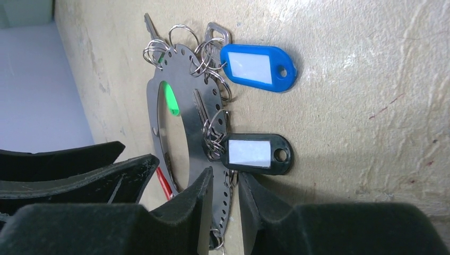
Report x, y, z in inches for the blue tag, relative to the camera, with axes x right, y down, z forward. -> 0.6, -1.2, 4.4
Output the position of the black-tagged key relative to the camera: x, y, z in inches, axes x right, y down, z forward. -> 0.6, 0.5, 5.1
